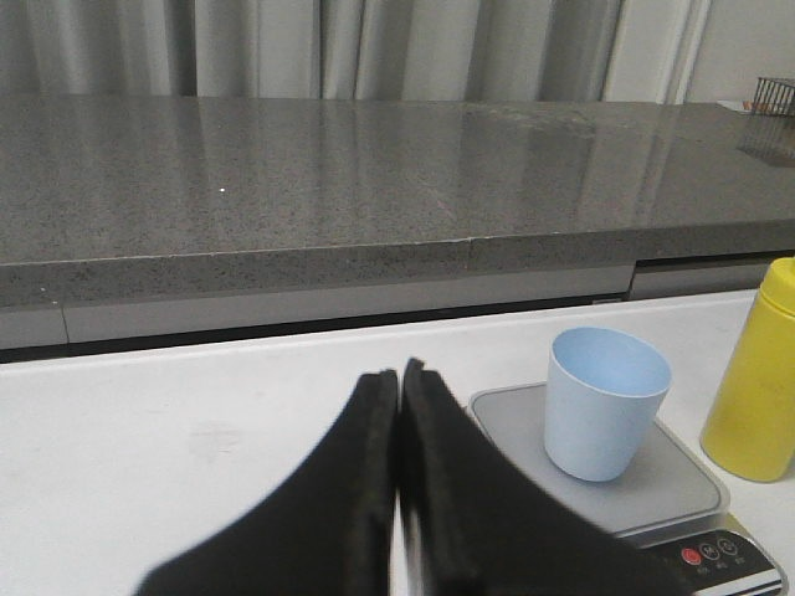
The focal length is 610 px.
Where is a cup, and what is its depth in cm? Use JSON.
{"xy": [591, 369], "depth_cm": 41.4}
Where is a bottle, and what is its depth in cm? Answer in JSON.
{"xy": [749, 431], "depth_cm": 44.6}
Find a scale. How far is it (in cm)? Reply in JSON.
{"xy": [666, 505], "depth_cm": 39.1}
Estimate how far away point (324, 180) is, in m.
0.708
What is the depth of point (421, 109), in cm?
108.1
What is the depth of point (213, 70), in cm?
104.3
